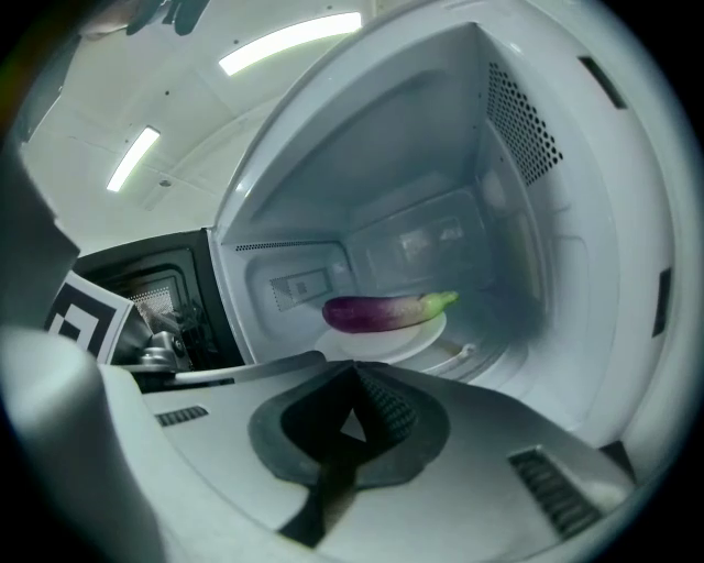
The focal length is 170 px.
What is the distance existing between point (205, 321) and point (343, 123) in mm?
238

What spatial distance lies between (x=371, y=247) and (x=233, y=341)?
29.7cm

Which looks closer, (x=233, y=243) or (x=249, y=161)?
(x=249, y=161)

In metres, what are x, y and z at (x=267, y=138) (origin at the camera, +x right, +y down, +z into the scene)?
(-0.058, -0.095, 0.085)

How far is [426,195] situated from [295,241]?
23.1cm

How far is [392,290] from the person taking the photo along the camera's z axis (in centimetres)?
35.9

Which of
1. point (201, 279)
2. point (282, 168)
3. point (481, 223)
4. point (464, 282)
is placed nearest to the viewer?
point (282, 168)

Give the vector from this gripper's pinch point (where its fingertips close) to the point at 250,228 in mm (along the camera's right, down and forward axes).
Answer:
(-110, -110, 61)

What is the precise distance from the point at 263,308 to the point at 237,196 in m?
0.15

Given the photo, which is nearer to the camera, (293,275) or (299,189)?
(299,189)

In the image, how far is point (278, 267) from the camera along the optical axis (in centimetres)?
25.8

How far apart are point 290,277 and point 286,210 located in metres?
0.14

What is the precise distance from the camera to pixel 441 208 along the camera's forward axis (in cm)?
25.1

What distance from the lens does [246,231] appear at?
0.562 ft

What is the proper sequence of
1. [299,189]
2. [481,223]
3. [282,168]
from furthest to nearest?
[481,223], [299,189], [282,168]

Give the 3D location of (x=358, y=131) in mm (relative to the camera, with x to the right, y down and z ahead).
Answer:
(3, -91, 83)

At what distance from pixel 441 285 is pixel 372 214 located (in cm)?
18.6

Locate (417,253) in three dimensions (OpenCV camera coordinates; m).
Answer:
(0.122, -0.047, 0.303)

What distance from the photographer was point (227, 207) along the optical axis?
14.2cm

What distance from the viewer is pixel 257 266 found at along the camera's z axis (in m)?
0.22

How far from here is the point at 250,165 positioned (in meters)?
0.10

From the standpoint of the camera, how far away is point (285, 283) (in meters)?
0.27

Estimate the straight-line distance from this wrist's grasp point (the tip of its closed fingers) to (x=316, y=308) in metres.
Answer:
0.21

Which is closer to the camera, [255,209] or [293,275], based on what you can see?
[255,209]

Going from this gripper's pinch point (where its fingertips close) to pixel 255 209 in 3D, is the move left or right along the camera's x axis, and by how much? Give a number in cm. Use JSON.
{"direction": "left", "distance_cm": 8.4}

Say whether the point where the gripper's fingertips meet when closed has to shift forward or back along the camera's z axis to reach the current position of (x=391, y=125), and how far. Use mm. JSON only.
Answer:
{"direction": "back", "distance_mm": 23}

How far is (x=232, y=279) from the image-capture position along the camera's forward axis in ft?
0.59
